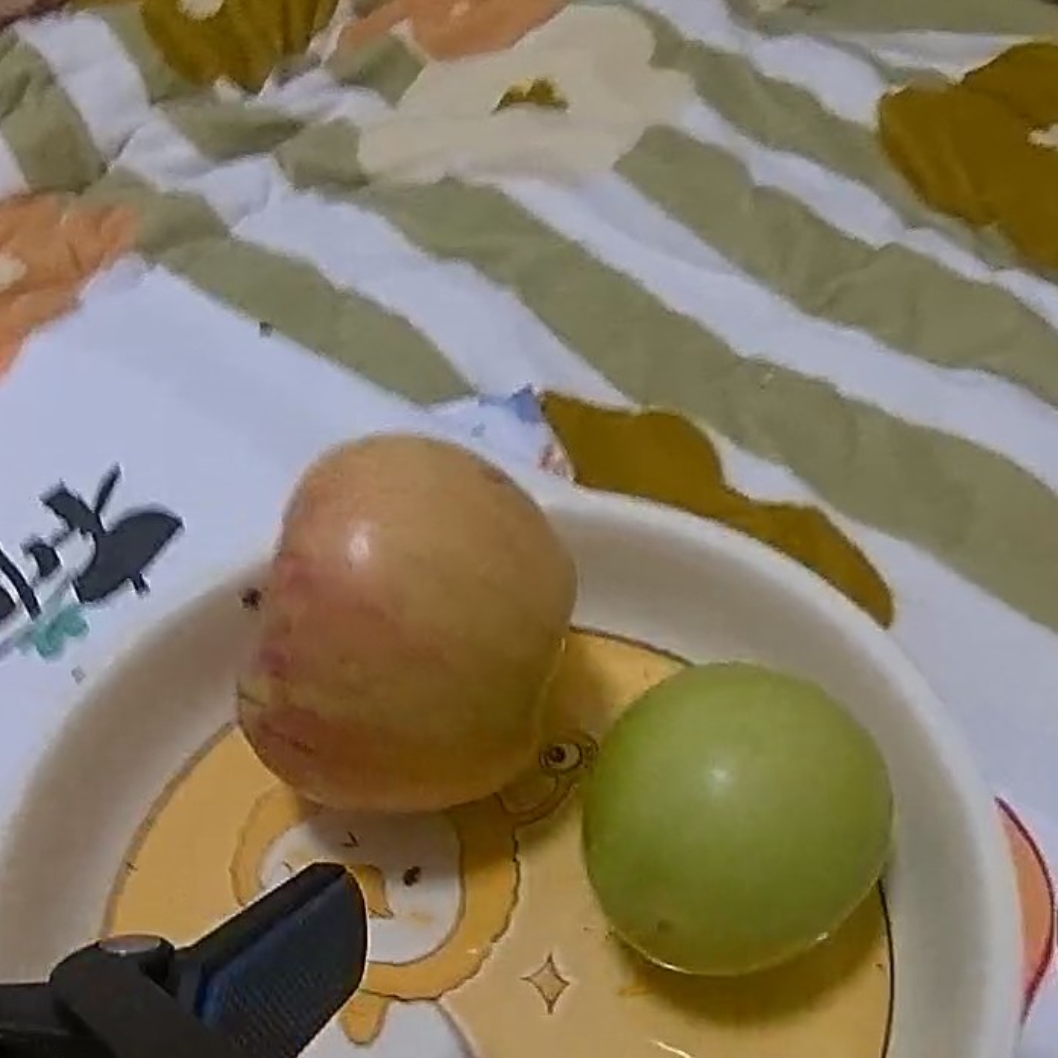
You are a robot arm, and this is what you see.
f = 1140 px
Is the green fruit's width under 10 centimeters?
yes

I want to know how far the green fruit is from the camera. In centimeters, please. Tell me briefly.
I'd say 18.5 centimeters.

